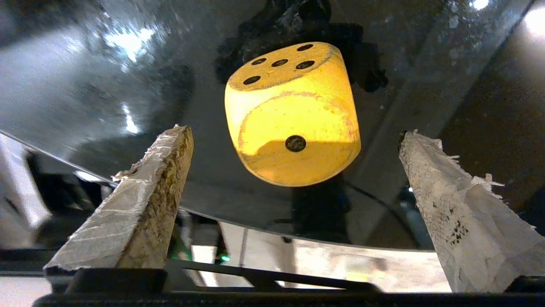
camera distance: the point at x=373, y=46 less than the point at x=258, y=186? yes
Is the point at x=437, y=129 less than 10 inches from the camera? yes
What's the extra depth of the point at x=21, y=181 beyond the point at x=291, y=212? 12.1 inches
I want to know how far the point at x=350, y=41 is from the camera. 5.7 inches
